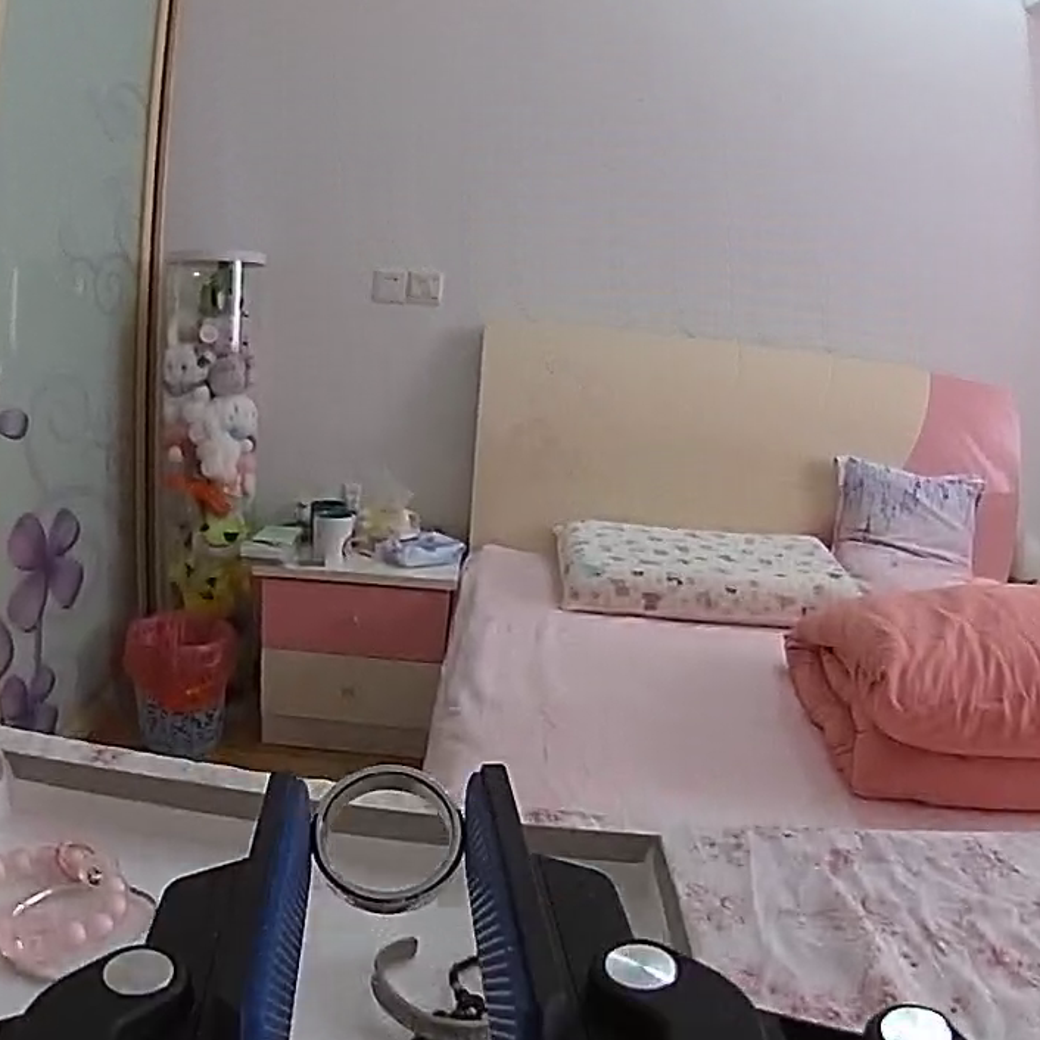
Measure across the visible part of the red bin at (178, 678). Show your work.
Actual size ~ 23.7 cm
Opposite edges: (129, 678), (227, 690)
Apparent size = sqrt((227 - 129)**2 + (690 - 678)**2) = 99 px
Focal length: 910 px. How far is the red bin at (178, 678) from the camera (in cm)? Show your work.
Distance = focal length * actual size / apparent size = 910 * 23.7 / 99 = 217.8 cm
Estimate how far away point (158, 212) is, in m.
2.277
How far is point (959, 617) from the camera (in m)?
1.136
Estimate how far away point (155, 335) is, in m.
2.321
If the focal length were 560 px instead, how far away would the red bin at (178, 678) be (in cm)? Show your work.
Distance = focal length * actual size / apparent size = 560 * 23.7 / 99 = 134.1 cm
